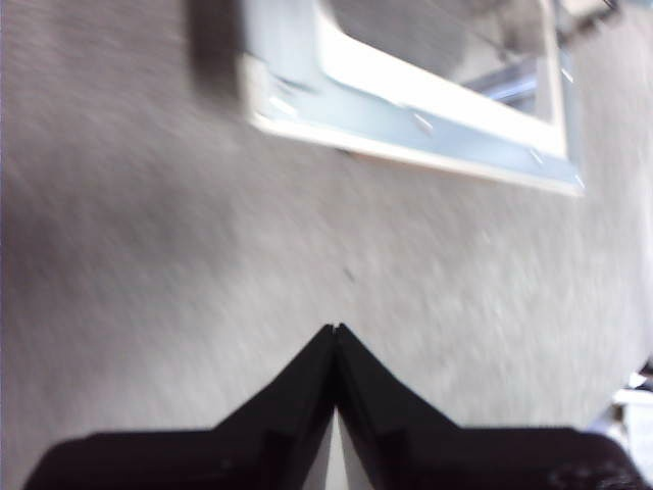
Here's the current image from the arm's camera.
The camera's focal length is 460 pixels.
Please identify which of the spot at (342, 64) and the open door near (408, 113) is nearest the camera.
[A] the open door near (408, 113)
[B] the spot at (342, 64)

B

From where this photo was taken, how far away is the spot at (170, 391)?
[A] 157 millimeters
[B] 90 millimeters

A

Find the depth of the spot at (41, 341).
[A] 131 millimeters
[B] 75 millimeters

A

I'd like to know which is nearer the camera: the spot at (584, 258) or the spot at (43, 247).
[A] the spot at (43, 247)
[B] the spot at (584, 258)

A

How do the spot at (458, 323) and the spot at (389, 314) compare, which is closer to the camera?
[A] the spot at (389, 314)
[B] the spot at (458, 323)

A

Estimate the true distance between the spot at (458, 323) and the open door near (408, 113).
[A] 632 millimeters
[B] 154 millimeters
[C] 395 millimeters
[D] 247 millimeters

B

